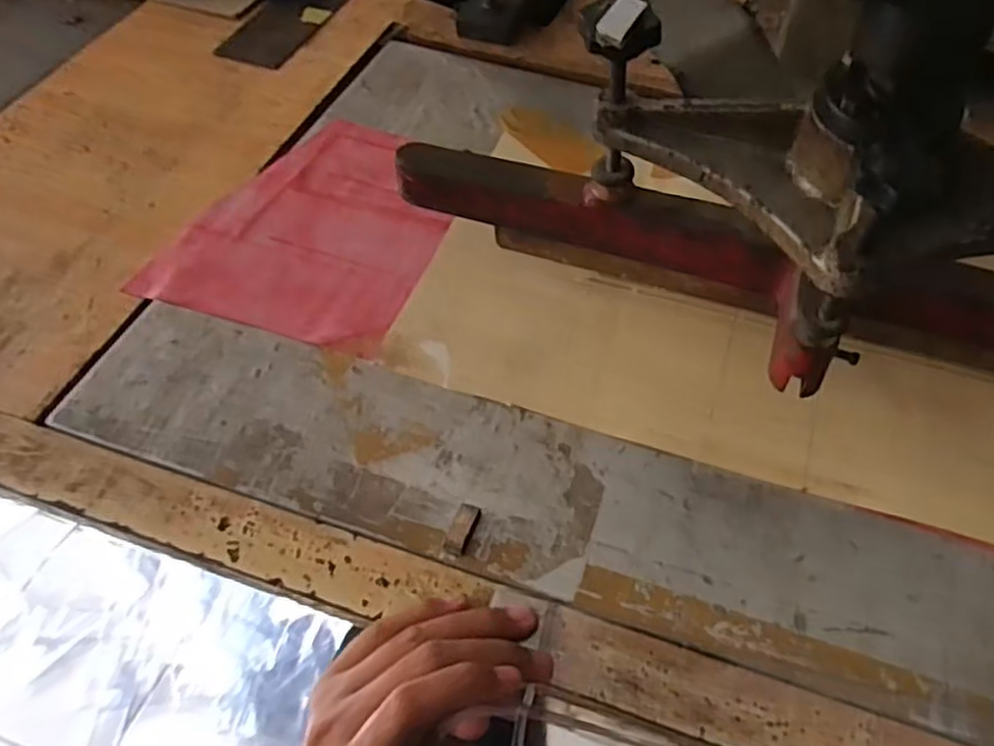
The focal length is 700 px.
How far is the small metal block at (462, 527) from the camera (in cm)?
35.2
